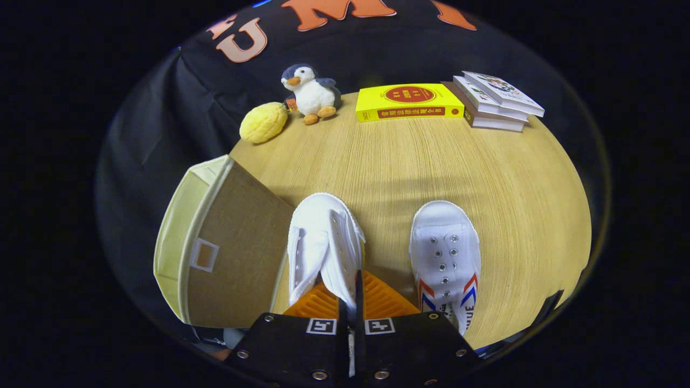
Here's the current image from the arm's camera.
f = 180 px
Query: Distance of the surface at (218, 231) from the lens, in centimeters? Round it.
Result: 16 centimeters
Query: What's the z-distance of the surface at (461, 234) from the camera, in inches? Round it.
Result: 7 inches
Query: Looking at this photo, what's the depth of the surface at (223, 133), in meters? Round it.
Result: 0.79 meters
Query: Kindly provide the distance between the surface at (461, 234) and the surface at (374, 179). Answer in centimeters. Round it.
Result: 18 centimeters
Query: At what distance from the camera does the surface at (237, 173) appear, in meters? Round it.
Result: 0.18 meters
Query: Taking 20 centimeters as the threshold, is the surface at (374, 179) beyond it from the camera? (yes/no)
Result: Yes
